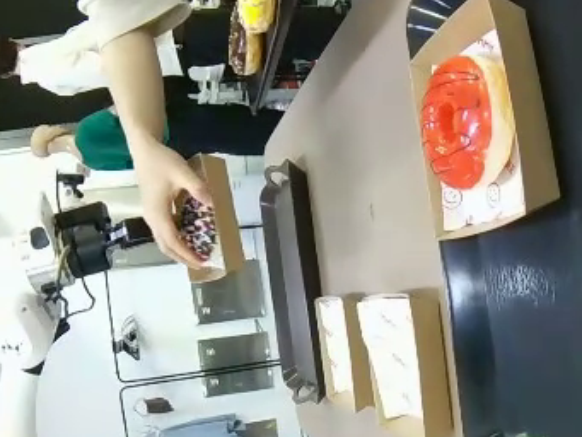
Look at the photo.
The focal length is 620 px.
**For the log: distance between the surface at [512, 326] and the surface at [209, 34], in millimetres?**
About 2146 millimetres apart.

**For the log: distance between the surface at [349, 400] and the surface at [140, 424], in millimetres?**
About 3652 millimetres apart.

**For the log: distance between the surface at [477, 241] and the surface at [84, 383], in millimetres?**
About 4044 millimetres apart.

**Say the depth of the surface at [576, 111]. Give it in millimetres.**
It's roughly 328 millimetres from the lens.

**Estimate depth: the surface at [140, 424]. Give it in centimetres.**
The camera is 404.1 centimetres from the surface at [140, 424].

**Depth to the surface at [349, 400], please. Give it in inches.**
Roughly 30.3 inches.

